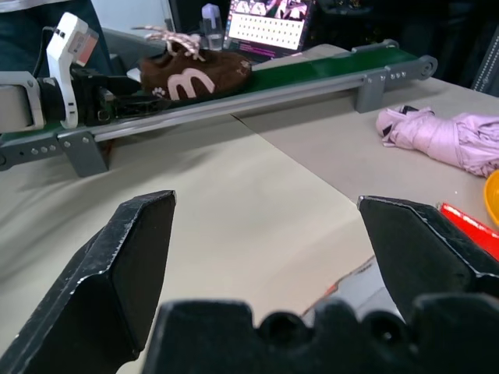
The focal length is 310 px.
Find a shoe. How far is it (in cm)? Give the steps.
Location: (195, 74)
Endpoints: (144, 59), (248, 81)
Size in pixels = sqrt((248 - 144)^2 + (81 - 59)^2) = 106 px
True size: about 14.4 cm
Depth = focal length * true size / size in pixels = 310 * 14.4 / 106 = 42.1 cm
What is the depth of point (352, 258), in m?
0.306
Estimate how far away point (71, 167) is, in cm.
45.2
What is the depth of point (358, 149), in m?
0.448
